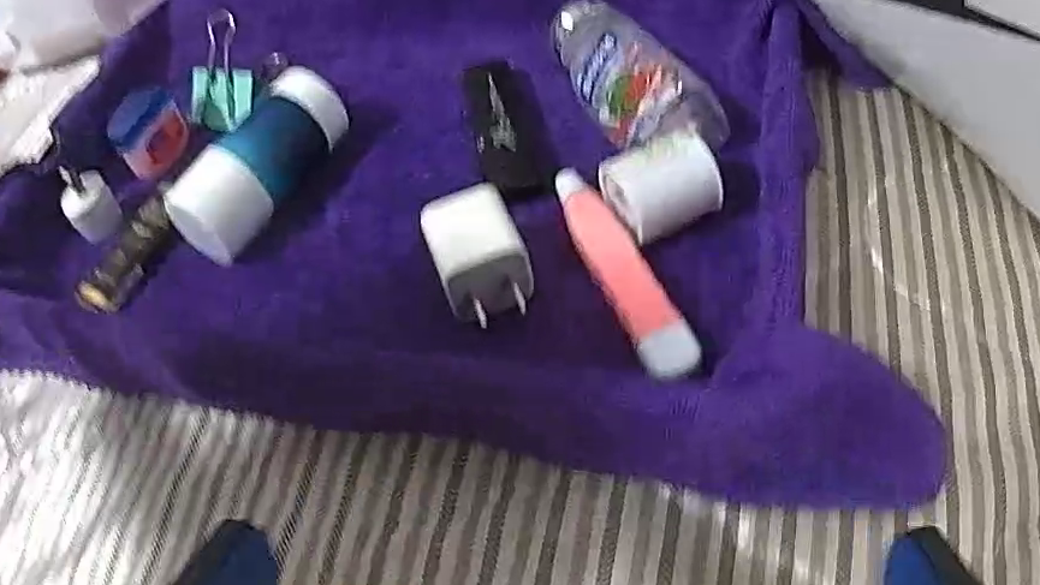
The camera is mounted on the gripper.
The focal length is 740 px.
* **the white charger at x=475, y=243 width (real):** 2.6 cm
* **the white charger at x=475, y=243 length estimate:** 4.0 cm
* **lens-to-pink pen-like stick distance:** 20.8 cm
